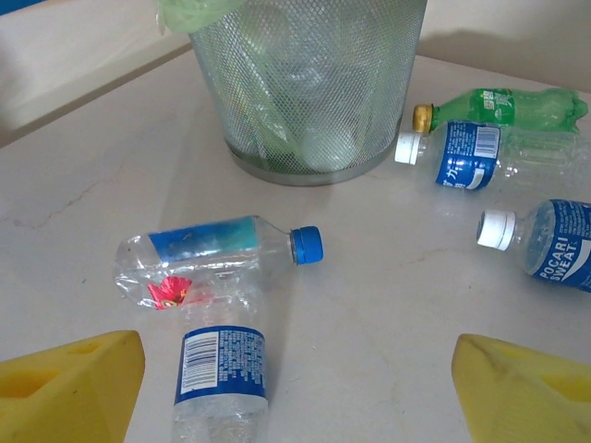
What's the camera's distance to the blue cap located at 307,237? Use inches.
11.5 in
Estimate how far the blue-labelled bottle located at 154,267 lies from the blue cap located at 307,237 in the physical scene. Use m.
0.120 m
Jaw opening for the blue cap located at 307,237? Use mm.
23 mm
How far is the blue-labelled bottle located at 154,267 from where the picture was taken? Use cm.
27.6 cm
